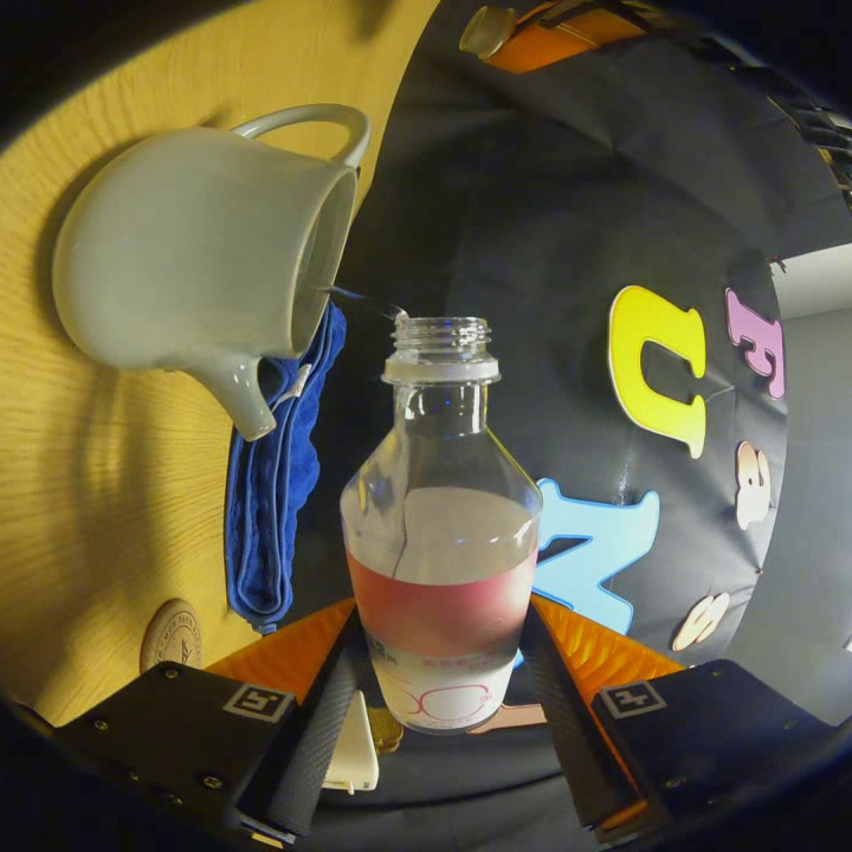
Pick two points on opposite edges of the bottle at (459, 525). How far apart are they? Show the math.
Physical span ≈ 5.0 cm
Opposite edges: (343, 525), (537, 525)
Span in the image = 537 - 343 = 194 px
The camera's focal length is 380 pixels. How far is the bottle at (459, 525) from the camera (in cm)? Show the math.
Depth = focal length * physical span / span in the image = 380 * 5.0 / 194 = 9.8 cm
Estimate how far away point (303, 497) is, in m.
0.371
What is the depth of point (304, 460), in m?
0.344
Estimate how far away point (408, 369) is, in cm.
9.1
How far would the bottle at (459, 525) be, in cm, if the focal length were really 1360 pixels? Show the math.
Depth = focal length * physical span / span in the image = 1360 * 5.0 / 194 = 35.1 cm
